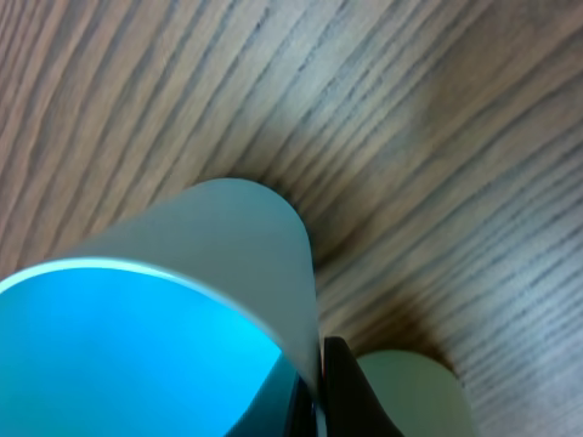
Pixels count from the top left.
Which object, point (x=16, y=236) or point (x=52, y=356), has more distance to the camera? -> point (x=16, y=236)
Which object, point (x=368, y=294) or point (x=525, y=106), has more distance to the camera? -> point (x=368, y=294)
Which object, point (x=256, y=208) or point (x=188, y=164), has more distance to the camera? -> point (x=188, y=164)
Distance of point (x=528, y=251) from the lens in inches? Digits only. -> 5.3
